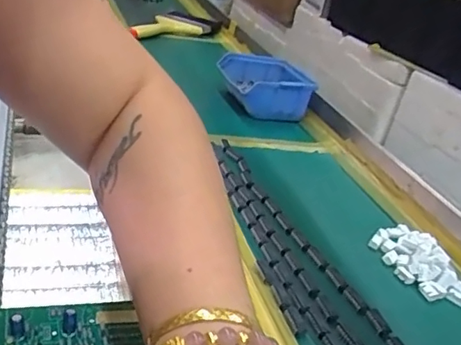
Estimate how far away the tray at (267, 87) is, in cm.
67.4
